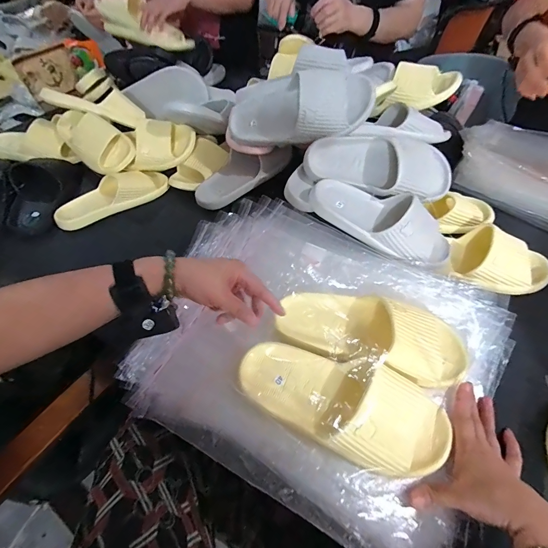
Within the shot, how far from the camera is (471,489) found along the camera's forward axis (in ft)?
1.07

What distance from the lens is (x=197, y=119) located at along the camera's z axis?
708 mm

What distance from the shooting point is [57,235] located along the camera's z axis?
65.4cm

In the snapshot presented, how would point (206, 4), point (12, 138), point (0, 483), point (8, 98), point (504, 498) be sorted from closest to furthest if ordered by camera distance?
1. point (504, 498)
2. point (0, 483)
3. point (12, 138)
4. point (206, 4)
5. point (8, 98)

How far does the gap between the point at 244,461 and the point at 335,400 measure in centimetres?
12.6

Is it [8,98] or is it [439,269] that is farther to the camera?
[8,98]

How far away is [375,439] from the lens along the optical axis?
0.34m

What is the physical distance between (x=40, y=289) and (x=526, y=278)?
0.69m

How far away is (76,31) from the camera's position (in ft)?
5.13

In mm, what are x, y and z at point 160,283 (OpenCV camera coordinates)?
(-130, 10, 359)

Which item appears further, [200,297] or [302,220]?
[302,220]

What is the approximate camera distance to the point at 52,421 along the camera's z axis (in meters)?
0.55

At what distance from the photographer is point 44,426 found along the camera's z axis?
0.55 m

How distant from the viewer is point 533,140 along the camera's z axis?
734mm

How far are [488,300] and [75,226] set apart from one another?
2.494 feet

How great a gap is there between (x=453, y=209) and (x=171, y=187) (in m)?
0.59

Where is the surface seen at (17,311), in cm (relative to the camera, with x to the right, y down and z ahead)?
(-23.7, 3.4, 28.8)

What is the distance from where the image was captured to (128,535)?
46.2cm

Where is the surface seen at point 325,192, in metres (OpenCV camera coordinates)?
(0.091, -0.142, 0.548)

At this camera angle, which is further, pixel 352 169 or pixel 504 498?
pixel 352 169

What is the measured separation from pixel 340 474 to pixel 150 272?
31.5 centimetres

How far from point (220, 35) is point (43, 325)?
1.20 meters

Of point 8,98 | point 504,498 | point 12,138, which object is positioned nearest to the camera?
point 504,498
